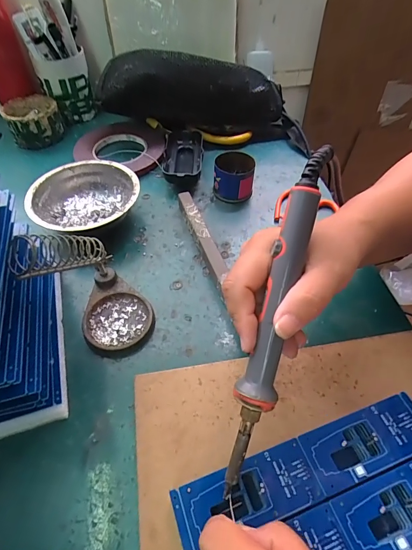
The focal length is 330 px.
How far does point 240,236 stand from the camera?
0.397 metres

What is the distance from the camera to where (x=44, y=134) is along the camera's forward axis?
1.626 feet

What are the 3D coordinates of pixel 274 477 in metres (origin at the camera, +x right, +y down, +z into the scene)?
(0.047, 0.138, 0.224)

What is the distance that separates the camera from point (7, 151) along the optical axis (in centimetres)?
50.5

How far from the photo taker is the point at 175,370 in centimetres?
29.1

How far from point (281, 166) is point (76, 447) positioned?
1.387 feet

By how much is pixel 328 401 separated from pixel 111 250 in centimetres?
27.1

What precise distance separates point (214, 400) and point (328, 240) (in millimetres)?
159

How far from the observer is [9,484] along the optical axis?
24.2 centimetres

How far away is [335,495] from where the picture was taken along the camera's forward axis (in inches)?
8.56

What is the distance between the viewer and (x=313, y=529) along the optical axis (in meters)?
0.207

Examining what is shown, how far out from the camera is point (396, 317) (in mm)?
327

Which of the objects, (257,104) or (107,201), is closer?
(107,201)

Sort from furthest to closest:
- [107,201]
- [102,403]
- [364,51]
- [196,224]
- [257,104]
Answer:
[364,51], [257,104], [107,201], [196,224], [102,403]

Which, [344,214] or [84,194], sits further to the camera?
[84,194]

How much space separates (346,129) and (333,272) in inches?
26.49

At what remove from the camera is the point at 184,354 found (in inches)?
11.94

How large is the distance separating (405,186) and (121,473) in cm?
31.9

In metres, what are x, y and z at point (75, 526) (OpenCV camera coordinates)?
(-0.089, 0.171, 0.223)

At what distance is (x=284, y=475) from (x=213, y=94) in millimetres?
474

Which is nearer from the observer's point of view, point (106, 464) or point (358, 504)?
point (358, 504)

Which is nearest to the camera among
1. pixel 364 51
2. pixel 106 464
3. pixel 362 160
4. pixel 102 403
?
pixel 106 464

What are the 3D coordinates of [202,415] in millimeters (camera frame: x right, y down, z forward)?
(-3, 114, 267)
